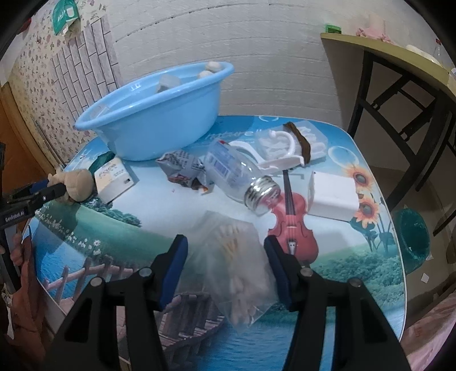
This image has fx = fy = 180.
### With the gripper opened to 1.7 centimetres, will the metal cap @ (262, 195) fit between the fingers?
no

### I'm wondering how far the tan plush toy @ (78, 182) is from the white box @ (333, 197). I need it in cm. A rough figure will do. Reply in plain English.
The straight-line distance between the white box @ (333, 197) and the tan plush toy @ (78, 182) is 29 centimetres.

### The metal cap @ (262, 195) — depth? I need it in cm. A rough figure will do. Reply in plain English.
The metal cap @ (262, 195) sits 13 centimetres from the camera.

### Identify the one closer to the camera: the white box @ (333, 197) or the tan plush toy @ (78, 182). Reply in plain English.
Of the white box @ (333, 197) and the tan plush toy @ (78, 182), nearest the camera position is the white box.

